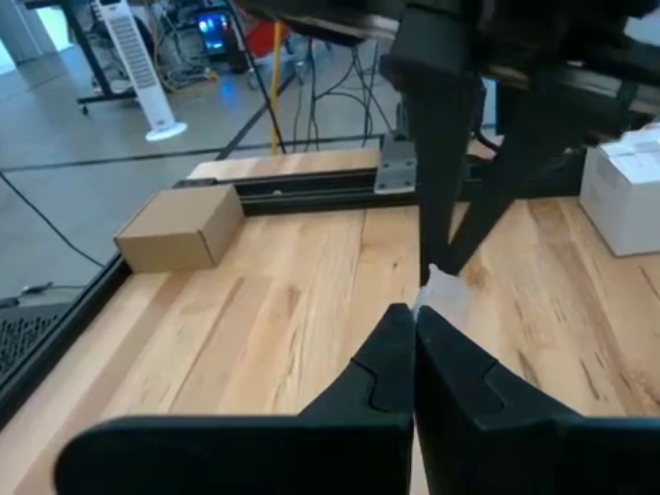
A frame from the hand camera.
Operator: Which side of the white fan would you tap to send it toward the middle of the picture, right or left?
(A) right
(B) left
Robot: B
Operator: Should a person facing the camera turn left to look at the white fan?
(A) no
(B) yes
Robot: A
